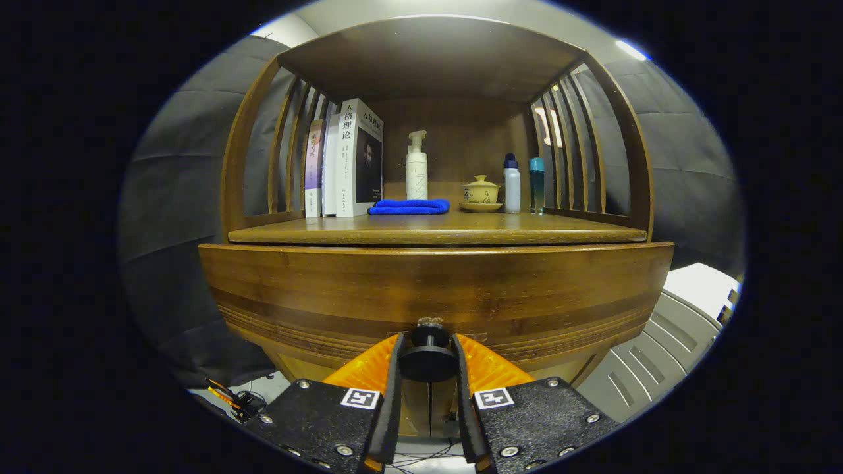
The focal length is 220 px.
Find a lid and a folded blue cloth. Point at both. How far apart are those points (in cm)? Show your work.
Lid: pixel (481, 182), depth ≈ 40.5 cm
Folded blue cloth: pixel (409, 207), depth ≈ 37.6 cm
Gap across the image ≈ 15.4 cm
Depth gap = 40.5 − 37.6 = 2.9 cm
Straight-line distance = √(gap across the image² + depth gap²) = √(15.4² + 2.9²) = 15.7 cm
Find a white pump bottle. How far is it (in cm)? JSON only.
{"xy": [416, 168], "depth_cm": 40.0}
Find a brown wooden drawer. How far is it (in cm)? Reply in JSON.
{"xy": [435, 289], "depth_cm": 14.0}
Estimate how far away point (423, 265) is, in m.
0.137
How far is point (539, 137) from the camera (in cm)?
42.7
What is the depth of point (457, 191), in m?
0.513
